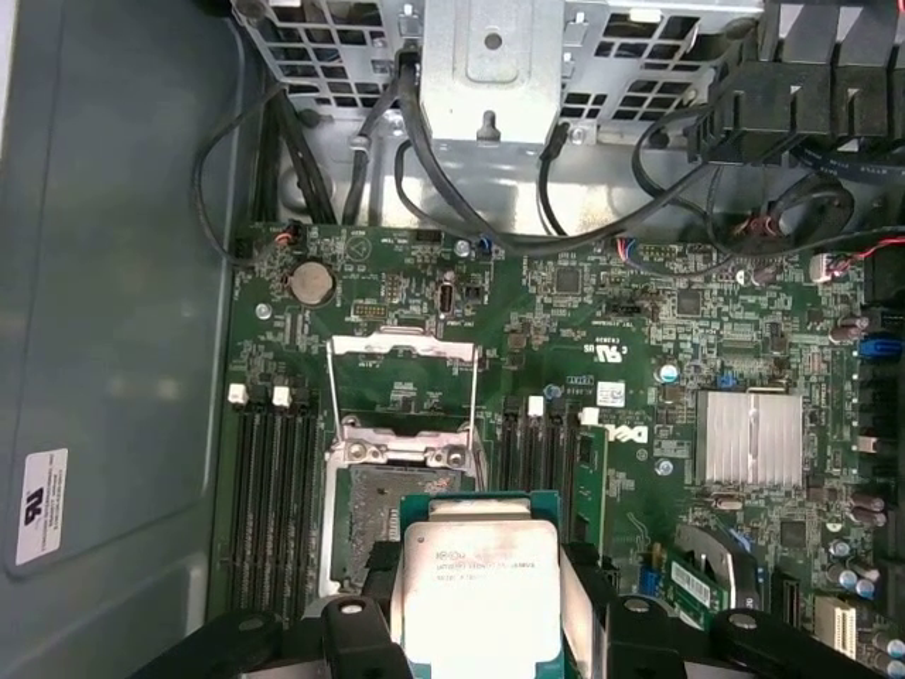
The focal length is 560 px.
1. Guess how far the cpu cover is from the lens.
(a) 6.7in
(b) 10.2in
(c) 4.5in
(b)
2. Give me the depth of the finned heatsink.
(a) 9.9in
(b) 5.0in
(a)
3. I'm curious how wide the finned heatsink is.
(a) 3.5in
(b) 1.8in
(b)
